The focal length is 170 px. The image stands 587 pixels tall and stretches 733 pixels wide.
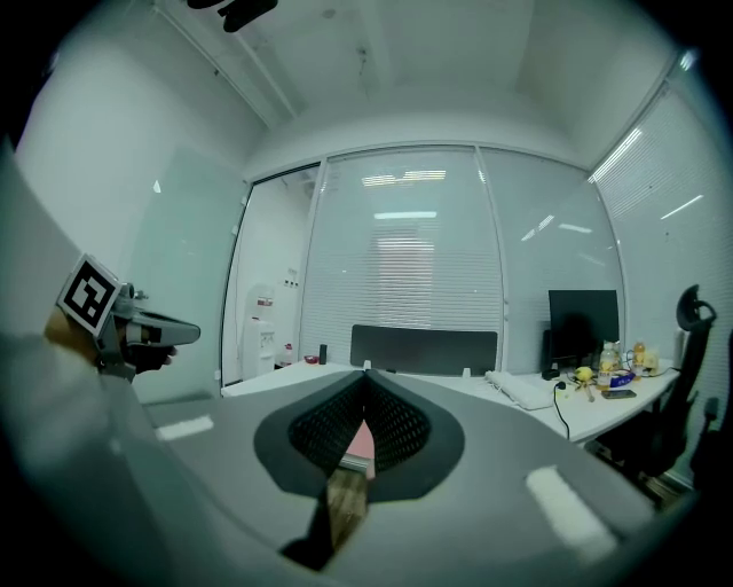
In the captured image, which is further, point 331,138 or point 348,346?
point 331,138

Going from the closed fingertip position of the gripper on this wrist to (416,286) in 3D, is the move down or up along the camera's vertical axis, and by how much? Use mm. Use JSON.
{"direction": "up", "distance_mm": 51}

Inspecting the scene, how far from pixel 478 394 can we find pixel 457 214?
0.990 meters

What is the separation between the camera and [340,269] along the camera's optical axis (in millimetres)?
1107

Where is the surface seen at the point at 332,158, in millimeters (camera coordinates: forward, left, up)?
(1308, 284, 1107)

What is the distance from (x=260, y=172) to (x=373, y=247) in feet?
5.335

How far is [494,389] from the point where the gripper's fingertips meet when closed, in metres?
0.873

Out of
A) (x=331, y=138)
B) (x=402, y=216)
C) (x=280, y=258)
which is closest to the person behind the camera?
(x=402, y=216)

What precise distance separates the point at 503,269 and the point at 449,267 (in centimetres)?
32.7

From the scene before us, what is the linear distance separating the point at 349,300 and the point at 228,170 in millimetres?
1808

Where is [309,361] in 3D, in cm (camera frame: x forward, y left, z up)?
(96.0, 33.0, -45.2)

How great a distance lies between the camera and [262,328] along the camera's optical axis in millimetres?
1897

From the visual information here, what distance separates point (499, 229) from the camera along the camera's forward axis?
886mm

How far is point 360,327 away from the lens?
972 mm

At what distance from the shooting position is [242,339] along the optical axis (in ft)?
6.167

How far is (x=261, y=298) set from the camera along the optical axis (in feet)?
6.549

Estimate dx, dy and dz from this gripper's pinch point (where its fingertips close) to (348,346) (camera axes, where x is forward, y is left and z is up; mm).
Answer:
(905, 93, -315)

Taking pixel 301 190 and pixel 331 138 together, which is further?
pixel 301 190

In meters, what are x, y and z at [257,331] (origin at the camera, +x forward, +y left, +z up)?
(1.870, 1.308, -0.559)

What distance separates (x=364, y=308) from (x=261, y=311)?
160.5 cm

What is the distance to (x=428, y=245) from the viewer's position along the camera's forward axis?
99.0 cm

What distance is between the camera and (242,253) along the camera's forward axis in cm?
186.4

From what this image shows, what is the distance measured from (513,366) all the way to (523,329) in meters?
0.216

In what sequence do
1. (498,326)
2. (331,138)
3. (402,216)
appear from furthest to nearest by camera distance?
(331,138) > (402,216) > (498,326)

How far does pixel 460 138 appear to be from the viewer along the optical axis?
41.27 inches

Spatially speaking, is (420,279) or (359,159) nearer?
(420,279)

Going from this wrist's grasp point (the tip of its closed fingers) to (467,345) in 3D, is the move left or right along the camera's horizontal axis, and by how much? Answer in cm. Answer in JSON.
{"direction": "right", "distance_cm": 54.6}
